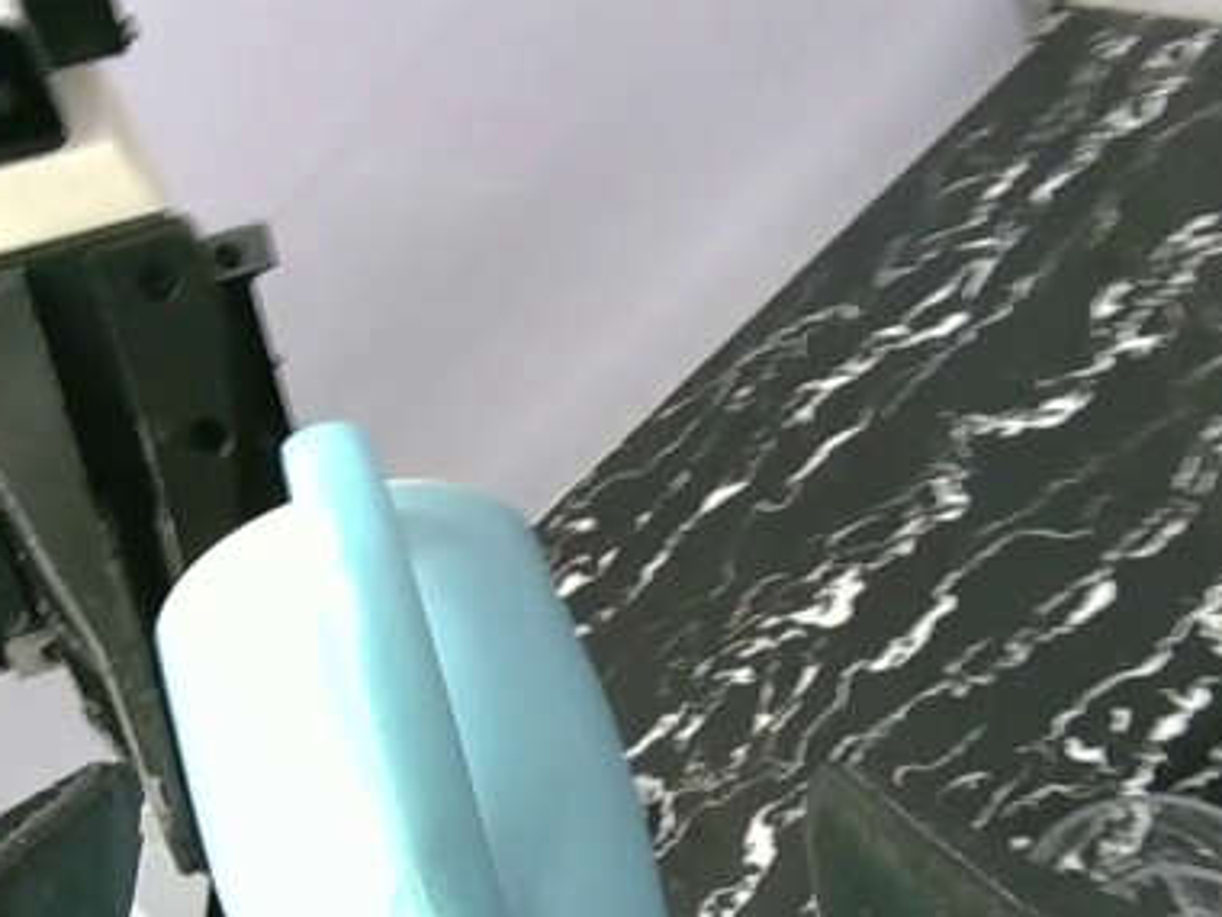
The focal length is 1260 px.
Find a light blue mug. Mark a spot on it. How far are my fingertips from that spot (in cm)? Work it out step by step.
Where the fingertips would meet: at (470, 789), depth ~ 14.9 cm
Light blue mug: at (426, 838), depth ~ 17.6 cm
Ahead = object depth - fingertip depth = 17.6 - 14.9 = 2.7 cm
Right of the fingertips ~ -0.7 cm
Down from the fingertips ~ 1.0 cm
Total distance = sqrt(ahead**2 + right**2 + down**2) = sqrt(2.7**2 + (-0.7)**2 + 1.0**2) = 3.0 cm
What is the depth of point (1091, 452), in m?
0.617
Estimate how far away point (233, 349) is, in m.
0.261
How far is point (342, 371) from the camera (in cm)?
82.3
